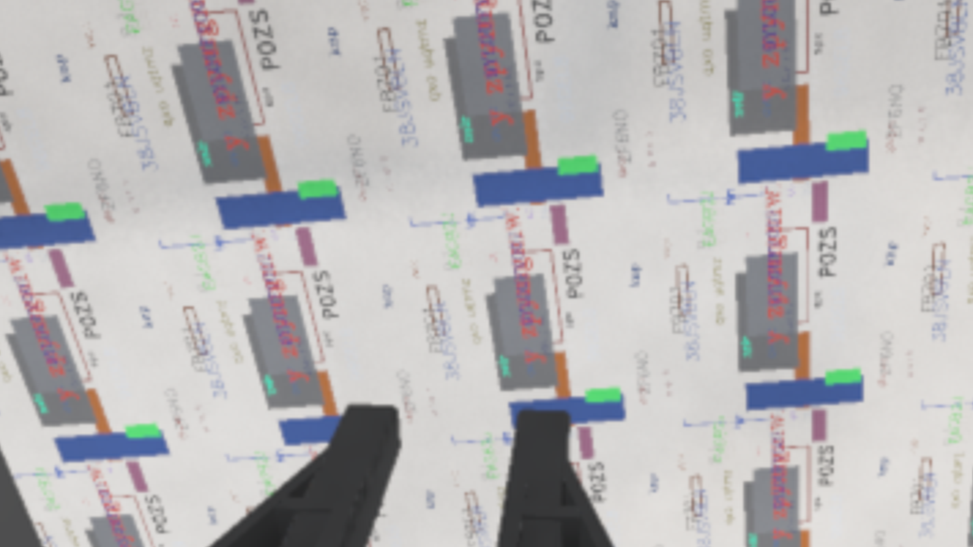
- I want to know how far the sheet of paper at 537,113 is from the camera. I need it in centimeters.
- 22.0 cm
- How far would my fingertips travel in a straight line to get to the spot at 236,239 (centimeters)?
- 11.7 cm
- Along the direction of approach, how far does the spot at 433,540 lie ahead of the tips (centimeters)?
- 9.3 cm
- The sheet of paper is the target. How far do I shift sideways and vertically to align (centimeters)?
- 0.6 cm to the right, then 2.4 cm up
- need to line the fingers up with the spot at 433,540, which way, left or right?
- left
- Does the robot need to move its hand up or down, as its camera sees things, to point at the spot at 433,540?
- down
